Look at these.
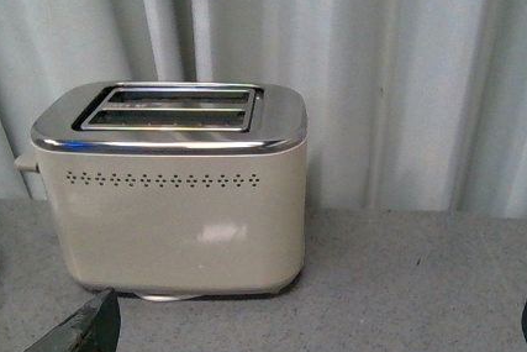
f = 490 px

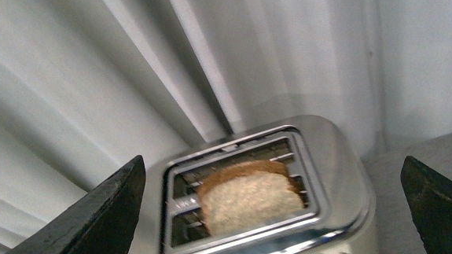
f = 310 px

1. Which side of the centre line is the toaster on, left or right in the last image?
Right.
